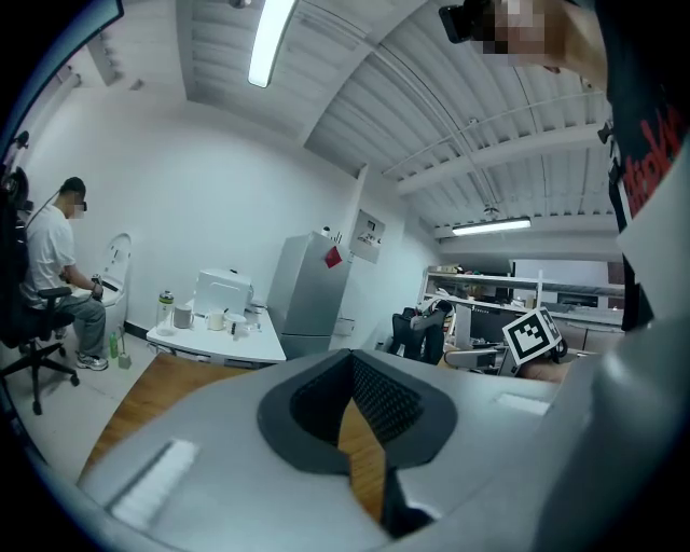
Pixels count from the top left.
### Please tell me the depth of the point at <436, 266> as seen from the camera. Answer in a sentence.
From the lens, the point at <436, 266> is about 299.1 centimeters away.

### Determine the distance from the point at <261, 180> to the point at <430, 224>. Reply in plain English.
Straight-line distance, the point at <261, 180> to the point at <430, 224>: 331.3 centimeters.

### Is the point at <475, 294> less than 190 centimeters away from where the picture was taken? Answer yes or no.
No

